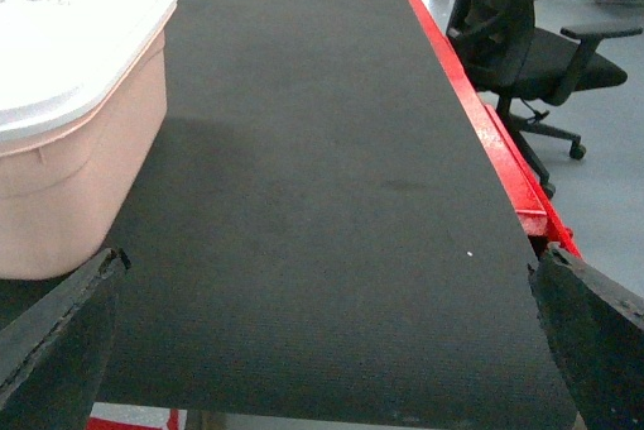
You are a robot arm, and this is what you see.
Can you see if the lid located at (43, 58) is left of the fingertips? yes
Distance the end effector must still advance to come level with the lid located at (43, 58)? about 244 millimetres
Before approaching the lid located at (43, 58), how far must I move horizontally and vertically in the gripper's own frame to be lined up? left 172 millimetres, down 48 millimetres
